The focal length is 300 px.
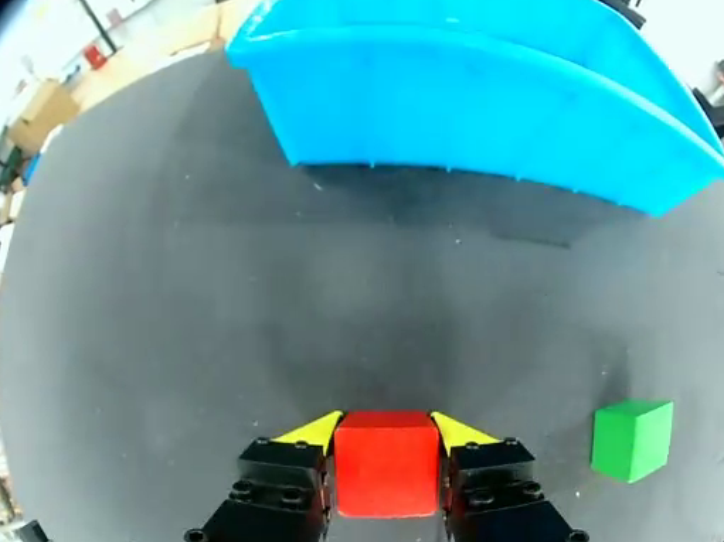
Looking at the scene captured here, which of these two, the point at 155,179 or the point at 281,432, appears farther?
the point at 155,179

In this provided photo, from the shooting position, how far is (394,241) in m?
0.119

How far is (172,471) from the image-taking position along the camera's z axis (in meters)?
0.094

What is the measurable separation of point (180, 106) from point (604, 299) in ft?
0.925

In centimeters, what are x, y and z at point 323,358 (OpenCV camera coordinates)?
(-1.5, 3.2, 10.7)

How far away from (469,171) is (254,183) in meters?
0.100

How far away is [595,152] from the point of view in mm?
90

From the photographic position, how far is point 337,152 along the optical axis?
0.407 feet

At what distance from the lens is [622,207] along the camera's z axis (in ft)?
0.399

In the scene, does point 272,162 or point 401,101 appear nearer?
point 401,101

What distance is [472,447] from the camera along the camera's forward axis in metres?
0.067

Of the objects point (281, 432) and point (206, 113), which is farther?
point (206, 113)

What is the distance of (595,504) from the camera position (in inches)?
3.02

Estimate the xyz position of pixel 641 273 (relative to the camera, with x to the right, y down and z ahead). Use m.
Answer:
(0.150, -0.004, 0.110)

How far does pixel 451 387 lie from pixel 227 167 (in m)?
0.145

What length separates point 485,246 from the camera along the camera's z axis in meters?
0.117

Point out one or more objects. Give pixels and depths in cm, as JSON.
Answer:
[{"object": "blue box", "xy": [488, 126], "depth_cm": 9.7}, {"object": "red cube", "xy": [387, 463], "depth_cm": 7.2}]

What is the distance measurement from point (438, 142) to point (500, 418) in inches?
4.47
